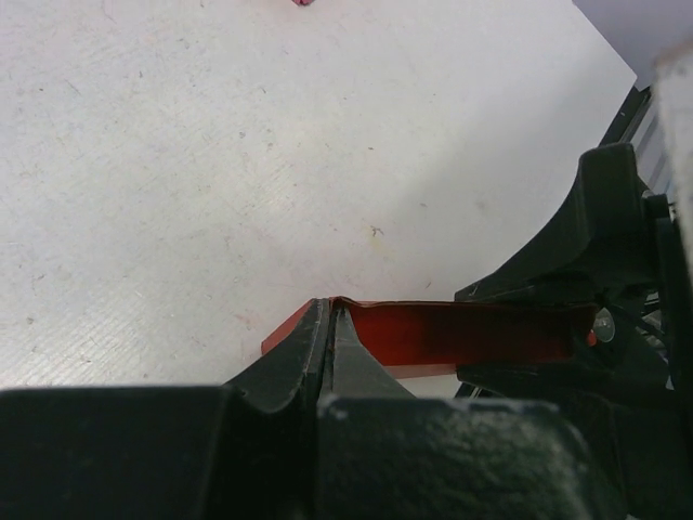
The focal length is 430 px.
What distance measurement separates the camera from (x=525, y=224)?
0.335 m

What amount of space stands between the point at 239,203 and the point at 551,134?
11.73 inches

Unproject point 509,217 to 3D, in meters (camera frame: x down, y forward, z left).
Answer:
(-0.037, 0.330, -0.128)

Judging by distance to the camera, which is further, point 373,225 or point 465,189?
point 465,189

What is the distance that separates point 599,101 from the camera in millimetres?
435

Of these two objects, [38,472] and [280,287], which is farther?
[280,287]

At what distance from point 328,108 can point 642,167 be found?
353mm

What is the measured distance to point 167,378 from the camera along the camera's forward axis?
0.202m

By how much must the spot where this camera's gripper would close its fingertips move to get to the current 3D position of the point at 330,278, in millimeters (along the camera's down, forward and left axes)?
(-9, 103, 3)

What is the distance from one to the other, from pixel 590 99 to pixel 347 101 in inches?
11.31

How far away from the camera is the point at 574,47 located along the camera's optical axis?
44.6 cm

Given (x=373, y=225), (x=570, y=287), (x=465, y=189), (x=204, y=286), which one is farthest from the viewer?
(x=465, y=189)

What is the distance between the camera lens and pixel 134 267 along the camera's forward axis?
0.210m

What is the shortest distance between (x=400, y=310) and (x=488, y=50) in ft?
1.062

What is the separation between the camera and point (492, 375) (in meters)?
0.172

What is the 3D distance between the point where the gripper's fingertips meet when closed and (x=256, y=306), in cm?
9.1

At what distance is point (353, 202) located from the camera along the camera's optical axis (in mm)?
275

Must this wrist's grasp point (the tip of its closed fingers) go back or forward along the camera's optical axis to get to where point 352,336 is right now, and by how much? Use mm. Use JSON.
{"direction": "back", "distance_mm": 40}

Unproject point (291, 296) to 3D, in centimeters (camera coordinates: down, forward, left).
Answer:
(1.8, 23.9, 2.9)

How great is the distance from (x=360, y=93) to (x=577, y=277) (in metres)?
0.220

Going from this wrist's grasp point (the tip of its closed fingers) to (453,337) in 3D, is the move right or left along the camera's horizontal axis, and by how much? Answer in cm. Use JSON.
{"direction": "right", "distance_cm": 4.9}

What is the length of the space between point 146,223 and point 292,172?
9.0 centimetres

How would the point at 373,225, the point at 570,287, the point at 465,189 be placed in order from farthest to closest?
the point at 465,189 > the point at 373,225 > the point at 570,287

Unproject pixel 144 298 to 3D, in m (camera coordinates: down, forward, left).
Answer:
(0.016, 0.208, 0.098)

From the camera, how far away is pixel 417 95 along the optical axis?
1.075 feet

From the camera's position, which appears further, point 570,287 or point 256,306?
point 256,306

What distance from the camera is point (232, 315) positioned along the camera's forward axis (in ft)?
0.731
